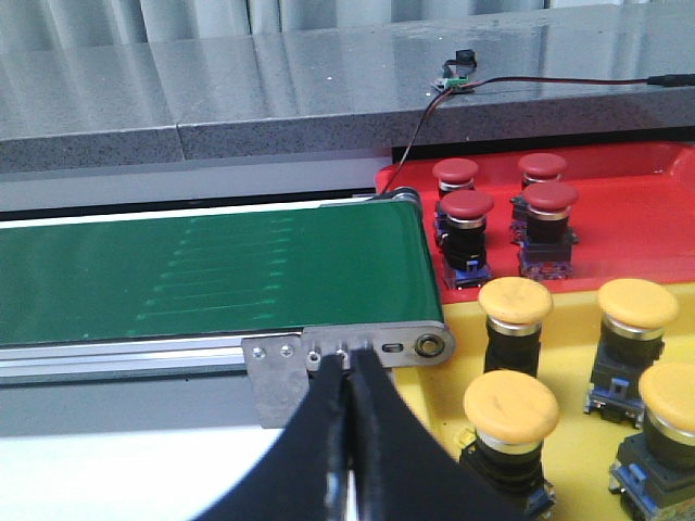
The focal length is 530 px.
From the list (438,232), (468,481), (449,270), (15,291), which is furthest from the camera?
(438,232)

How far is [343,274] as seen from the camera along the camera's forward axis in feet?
1.090

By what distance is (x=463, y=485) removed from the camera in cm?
6.6

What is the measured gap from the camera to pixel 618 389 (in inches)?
11.39

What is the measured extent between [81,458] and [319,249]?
19.0 centimetres

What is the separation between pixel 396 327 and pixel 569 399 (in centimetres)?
12.0

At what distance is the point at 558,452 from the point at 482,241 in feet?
0.516

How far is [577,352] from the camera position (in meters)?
0.352

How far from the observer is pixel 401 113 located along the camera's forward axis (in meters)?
0.536

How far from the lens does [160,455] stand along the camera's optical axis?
0.314m

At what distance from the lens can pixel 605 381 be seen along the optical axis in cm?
29.3

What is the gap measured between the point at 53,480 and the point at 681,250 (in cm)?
48.2

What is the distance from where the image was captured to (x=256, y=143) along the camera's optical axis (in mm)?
558

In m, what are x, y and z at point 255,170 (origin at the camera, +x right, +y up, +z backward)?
(-0.097, 0.084, -0.585)

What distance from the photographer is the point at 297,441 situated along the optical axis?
3.09 inches

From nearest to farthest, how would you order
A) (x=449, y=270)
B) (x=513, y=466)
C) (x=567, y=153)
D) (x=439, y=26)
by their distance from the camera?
1. (x=513, y=466)
2. (x=449, y=270)
3. (x=567, y=153)
4. (x=439, y=26)

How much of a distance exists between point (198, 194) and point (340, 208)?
0.257 m

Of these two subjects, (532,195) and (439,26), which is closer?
(532,195)

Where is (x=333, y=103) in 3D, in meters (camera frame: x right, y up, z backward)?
(-0.011, 0.155, -0.576)

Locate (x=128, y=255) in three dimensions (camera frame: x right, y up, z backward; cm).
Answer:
(-15.1, -0.5, -37.7)

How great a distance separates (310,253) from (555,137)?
33.5cm

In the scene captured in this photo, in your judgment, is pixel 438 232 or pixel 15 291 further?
pixel 438 232
